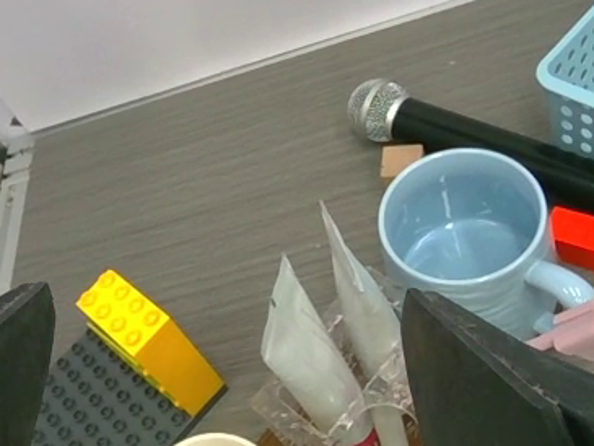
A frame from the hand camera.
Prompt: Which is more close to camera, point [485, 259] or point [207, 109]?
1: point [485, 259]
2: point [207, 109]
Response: 1

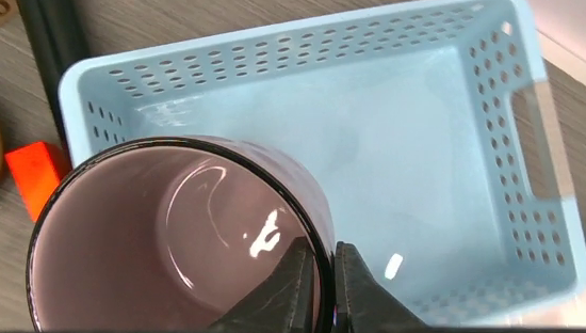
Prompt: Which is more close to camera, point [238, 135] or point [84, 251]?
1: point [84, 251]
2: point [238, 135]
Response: 1

